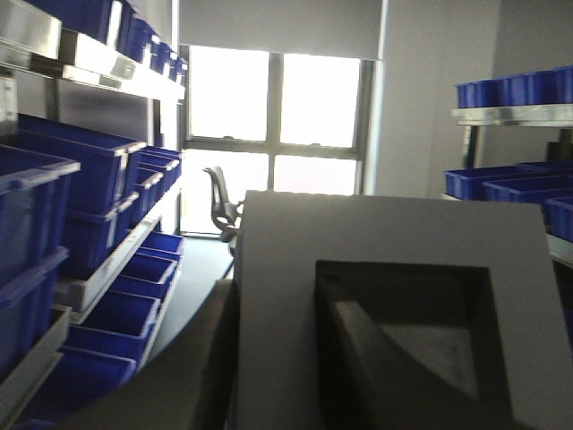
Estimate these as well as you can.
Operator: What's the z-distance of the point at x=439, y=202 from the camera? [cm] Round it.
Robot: Maybe 13 centimeters.
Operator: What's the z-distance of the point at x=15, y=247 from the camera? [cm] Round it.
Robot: Maybe 68 centimeters.
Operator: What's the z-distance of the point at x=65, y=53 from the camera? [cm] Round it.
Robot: Maybe 83 centimeters.
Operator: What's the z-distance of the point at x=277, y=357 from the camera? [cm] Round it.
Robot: Maybe 10 centimeters.
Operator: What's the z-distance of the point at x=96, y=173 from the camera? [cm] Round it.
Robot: Maybe 102 centimeters.
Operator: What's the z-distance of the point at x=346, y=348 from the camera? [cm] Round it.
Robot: Maybe 9 centimeters.
